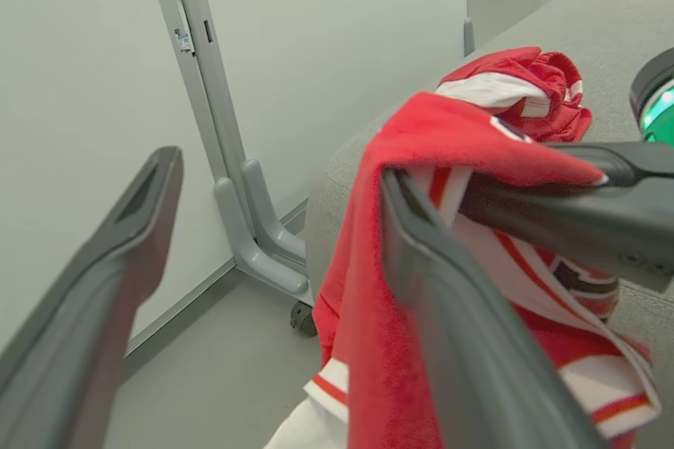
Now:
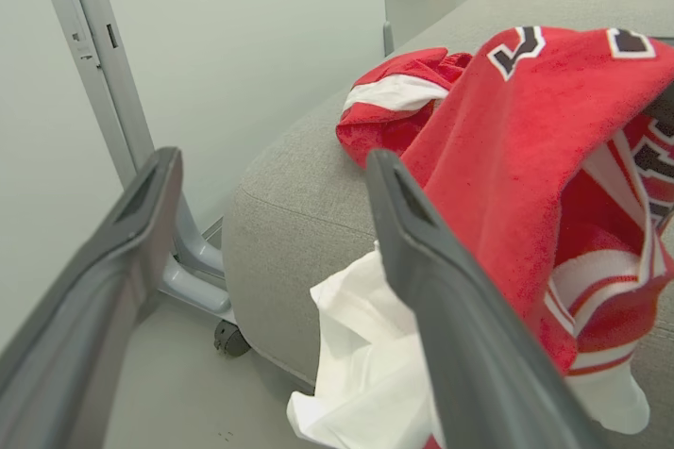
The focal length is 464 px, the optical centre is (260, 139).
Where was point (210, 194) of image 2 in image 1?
[290, 183]
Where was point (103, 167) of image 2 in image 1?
[194, 152]
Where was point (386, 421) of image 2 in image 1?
hidden
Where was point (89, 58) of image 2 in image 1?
[188, 51]
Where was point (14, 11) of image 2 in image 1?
[126, 9]
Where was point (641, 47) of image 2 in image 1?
moved
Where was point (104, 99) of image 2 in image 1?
[198, 90]
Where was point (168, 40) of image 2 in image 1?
[256, 35]
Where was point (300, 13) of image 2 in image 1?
[381, 9]
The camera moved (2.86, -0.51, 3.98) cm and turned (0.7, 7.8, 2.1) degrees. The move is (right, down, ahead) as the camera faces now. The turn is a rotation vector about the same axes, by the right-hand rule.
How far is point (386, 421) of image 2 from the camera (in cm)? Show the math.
Match in image 1: hidden, so can't triangulate
Depth by eye: about 19.7 cm
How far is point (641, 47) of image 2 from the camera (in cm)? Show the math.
Match in image 1: it moved, so can't triangulate
Depth by eye: about 14.3 cm
